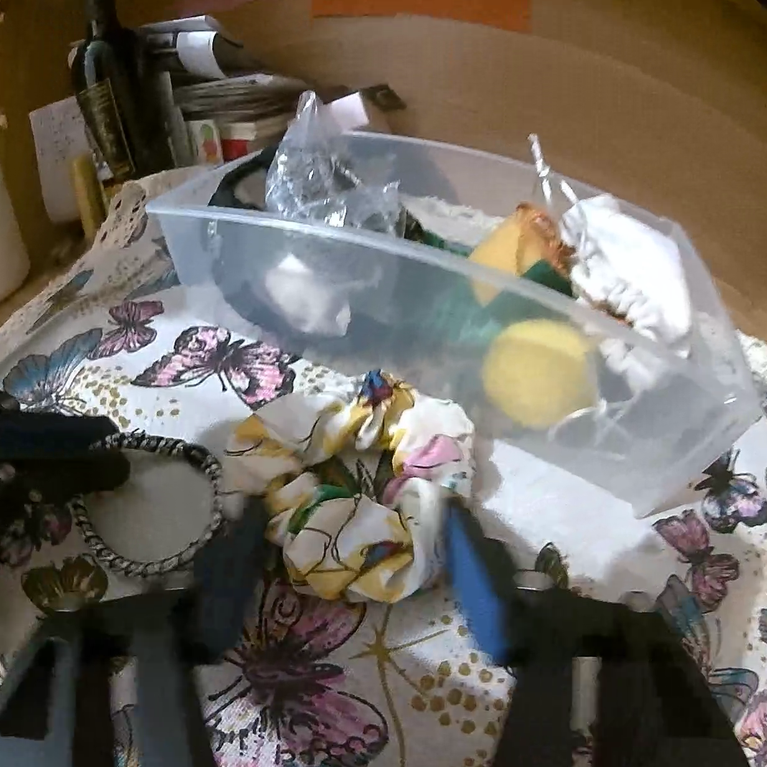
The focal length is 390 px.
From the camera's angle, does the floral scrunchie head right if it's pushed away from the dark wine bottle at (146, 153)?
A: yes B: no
A

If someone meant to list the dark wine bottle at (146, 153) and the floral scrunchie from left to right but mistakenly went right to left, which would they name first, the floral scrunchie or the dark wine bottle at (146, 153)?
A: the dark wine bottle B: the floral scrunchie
B

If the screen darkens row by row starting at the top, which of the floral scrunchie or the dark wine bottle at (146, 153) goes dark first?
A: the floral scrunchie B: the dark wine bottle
B

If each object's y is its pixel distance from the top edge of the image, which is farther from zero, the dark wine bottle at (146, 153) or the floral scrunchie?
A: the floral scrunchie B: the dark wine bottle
A

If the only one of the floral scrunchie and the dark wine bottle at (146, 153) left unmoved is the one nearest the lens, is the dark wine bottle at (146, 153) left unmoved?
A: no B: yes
A

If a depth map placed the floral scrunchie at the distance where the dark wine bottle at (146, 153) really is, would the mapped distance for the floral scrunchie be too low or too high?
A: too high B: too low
A

